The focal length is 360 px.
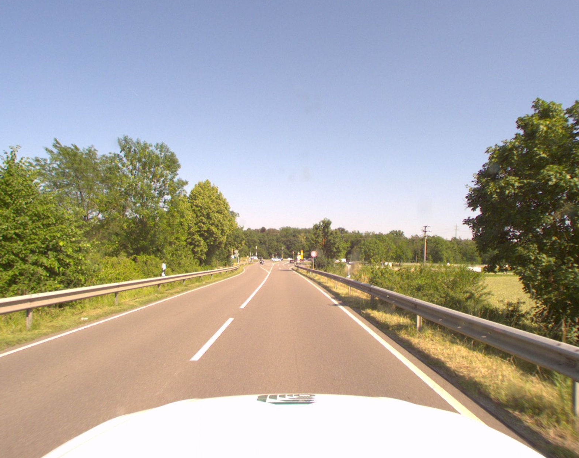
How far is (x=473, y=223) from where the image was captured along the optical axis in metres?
11.6

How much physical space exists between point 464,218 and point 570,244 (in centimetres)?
296

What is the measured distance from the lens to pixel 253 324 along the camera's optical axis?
8.31m

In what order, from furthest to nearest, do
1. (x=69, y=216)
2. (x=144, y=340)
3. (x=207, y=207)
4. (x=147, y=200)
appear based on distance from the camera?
(x=207, y=207) > (x=147, y=200) > (x=69, y=216) > (x=144, y=340)

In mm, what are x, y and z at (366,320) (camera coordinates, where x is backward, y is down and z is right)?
(-8753, 2250, 1891)

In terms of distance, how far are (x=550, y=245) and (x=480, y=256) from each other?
7.55ft

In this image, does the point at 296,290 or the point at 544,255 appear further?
the point at 296,290

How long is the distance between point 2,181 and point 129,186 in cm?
1355

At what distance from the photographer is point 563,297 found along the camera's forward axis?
26.5ft

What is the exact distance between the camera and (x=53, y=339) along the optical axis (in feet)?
22.2

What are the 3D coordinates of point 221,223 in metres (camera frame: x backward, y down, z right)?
(-36.81, -0.44, -7.10)

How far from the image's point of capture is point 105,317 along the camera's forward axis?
31.3 ft

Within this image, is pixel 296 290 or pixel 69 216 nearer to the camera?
pixel 69 216

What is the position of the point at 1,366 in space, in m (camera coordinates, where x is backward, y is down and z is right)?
(-4.98, 2.00, -4.24)

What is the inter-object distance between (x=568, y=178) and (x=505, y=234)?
4247mm

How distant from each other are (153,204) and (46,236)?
14940mm

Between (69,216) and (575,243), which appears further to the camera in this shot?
(69,216)

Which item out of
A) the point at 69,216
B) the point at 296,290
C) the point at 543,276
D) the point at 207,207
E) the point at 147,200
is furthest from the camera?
the point at 207,207

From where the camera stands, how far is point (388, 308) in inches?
481

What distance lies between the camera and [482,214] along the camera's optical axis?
35.4ft

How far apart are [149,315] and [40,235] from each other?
514 centimetres

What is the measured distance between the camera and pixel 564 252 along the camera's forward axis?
8.92m

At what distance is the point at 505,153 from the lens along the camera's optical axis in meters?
8.44
